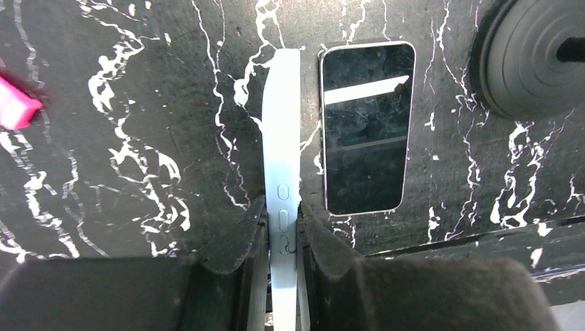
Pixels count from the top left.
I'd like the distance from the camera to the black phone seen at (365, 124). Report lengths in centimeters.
Approximately 24.1 centimeters.
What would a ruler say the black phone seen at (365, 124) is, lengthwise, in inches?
5.7 inches, roughly.
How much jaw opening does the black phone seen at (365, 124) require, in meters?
About 0.070 meters across.
